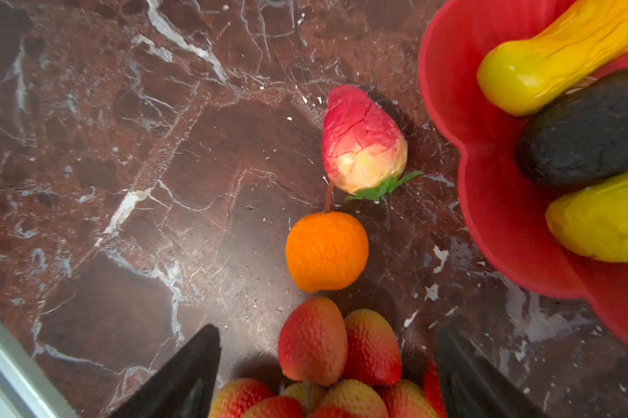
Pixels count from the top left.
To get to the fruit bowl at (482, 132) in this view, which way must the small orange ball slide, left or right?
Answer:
right
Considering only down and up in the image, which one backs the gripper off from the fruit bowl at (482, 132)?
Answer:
down
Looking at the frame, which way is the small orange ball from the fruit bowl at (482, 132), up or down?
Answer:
down
